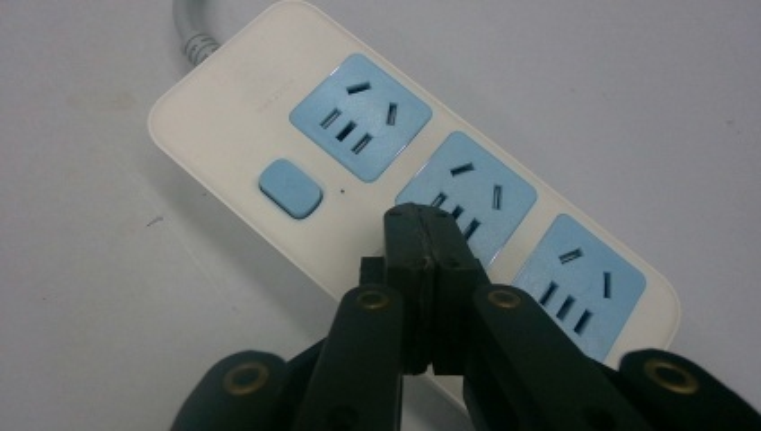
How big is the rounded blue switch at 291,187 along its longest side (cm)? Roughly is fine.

2

